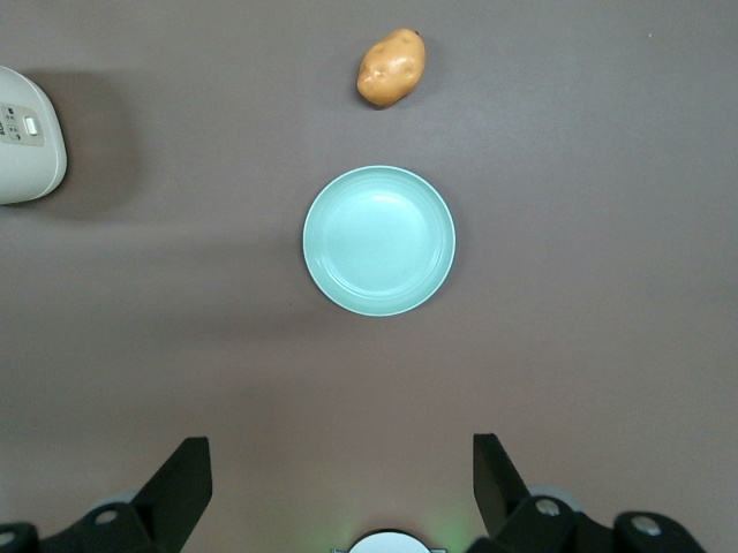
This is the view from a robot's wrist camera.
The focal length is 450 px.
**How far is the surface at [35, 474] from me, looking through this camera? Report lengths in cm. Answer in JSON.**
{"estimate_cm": 69.6}

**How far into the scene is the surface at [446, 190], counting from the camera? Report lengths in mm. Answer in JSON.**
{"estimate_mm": 588}

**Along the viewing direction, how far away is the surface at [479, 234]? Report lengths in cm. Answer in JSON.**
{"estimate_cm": 60.1}

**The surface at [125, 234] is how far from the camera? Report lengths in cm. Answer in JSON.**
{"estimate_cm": 60.5}

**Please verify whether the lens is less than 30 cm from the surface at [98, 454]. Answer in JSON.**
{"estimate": false}

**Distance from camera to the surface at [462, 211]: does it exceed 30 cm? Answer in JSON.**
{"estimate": true}

